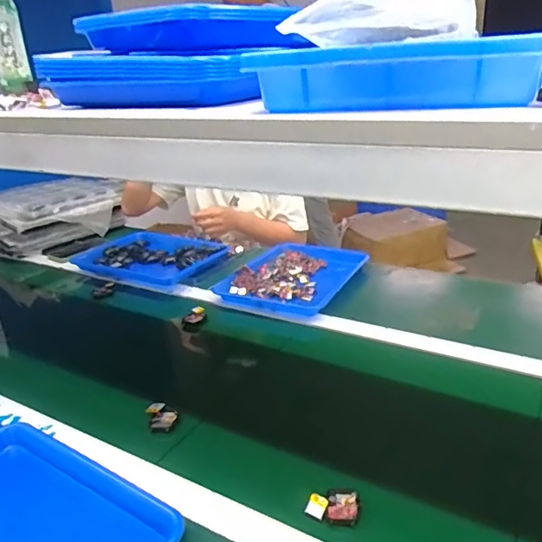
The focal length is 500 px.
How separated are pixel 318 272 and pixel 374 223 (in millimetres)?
1572

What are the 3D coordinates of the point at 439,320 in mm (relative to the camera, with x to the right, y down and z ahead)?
(323, 95, 951)

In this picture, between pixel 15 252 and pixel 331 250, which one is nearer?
pixel 331 250

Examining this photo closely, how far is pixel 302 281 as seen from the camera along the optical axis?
3.422 ft

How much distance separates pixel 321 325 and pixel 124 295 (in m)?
0.441

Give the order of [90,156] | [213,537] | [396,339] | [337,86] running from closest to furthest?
[337,86]
[90,156]
[213,537]
[396,339]

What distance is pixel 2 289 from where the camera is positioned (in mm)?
1430

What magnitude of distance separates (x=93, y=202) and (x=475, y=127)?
4.310ft

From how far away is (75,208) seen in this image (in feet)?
4.614

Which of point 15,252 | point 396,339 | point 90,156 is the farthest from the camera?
point 15,252

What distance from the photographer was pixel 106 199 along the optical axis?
1.460 meters

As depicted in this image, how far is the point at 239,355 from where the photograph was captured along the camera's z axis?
1.357m

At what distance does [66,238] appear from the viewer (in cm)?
140.1

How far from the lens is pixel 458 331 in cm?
93.7

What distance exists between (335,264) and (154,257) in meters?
0.429

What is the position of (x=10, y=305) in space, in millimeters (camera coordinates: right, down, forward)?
(-721, 95, 1421)

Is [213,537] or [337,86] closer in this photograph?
[337,86]

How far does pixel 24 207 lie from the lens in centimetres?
131.1

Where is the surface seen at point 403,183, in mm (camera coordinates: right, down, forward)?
(87, -57, 326)

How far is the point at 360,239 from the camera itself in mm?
2611

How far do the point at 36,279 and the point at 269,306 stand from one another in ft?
2.422

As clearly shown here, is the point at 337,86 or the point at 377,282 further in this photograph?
the point at 377,282

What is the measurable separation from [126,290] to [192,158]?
76.6cm
